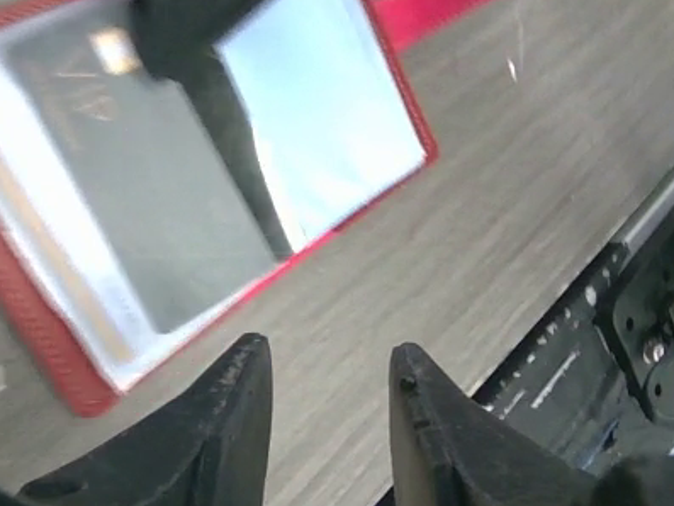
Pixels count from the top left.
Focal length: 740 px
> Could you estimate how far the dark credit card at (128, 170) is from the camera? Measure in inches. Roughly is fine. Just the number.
8
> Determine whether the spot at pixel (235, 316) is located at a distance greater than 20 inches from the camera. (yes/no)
no
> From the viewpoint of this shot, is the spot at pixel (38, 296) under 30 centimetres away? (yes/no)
yes
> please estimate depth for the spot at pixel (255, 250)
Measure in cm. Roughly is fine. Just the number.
22
